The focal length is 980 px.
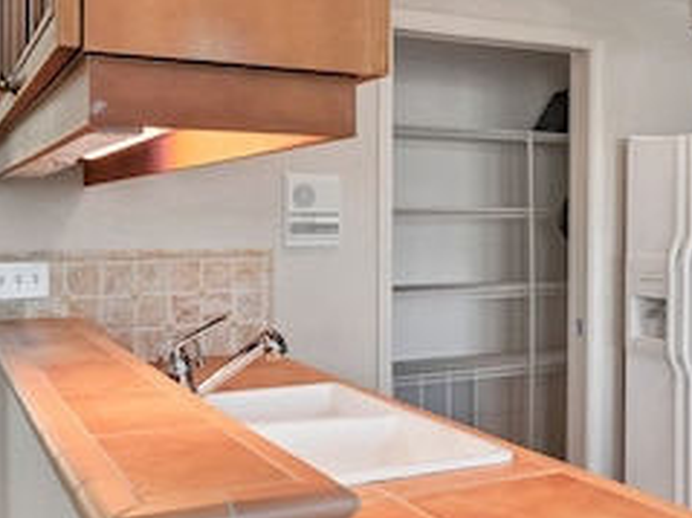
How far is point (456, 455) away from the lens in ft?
6.11

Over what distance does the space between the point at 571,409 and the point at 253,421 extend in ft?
6.64

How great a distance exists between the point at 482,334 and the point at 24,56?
380 cm

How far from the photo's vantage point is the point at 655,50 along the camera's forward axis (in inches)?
156

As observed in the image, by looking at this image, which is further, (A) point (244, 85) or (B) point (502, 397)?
(B) point (502, 397)

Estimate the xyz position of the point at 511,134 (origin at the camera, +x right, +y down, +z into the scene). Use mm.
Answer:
(773, -583, 4473)

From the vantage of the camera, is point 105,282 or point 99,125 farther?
point 105,282

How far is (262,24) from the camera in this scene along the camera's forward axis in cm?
101

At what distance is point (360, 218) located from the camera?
3.32 metres

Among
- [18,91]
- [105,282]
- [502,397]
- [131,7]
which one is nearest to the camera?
[131,7]

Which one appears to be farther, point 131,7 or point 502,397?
point 502,397

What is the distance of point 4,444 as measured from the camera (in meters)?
2.58

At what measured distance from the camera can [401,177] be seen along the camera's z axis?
4.60m

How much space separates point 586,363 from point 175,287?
1.81 meters

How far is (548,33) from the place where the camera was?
376cm

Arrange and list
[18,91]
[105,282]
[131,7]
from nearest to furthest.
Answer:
[131,7]
[18,91]
[105,282]

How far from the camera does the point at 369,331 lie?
3.35 m

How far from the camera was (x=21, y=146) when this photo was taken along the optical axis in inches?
62.9

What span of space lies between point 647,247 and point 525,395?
1.34 m

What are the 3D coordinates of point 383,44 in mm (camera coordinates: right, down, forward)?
(43, -239, 1073)

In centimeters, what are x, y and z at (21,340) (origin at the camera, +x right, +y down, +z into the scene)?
(-73, 18, 229)

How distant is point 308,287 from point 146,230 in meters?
0.59

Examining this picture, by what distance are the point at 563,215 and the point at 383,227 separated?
1.72 m
